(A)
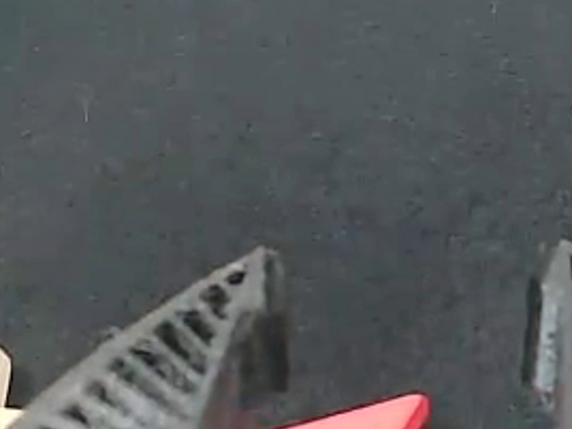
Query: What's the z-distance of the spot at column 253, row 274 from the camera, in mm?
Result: Its depth is about 123 millimeters.
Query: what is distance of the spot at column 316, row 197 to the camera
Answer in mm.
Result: Estimated at 234 millimeters.
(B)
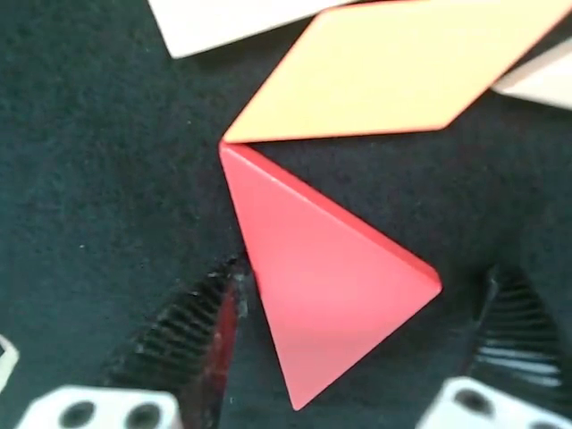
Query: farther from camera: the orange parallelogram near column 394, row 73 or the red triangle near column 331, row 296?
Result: It would be the red triangle.
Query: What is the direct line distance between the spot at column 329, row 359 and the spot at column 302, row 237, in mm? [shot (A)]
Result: ~32 millimeters
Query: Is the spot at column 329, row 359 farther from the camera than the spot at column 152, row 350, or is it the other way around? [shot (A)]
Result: Looks like the spot at column 329, row 359.
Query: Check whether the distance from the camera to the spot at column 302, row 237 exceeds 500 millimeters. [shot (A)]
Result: Nope.
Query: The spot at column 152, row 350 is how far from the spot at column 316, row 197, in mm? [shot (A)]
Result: Around 128 millimeters.
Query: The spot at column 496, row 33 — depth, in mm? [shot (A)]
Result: Looks like 248 millimeters.
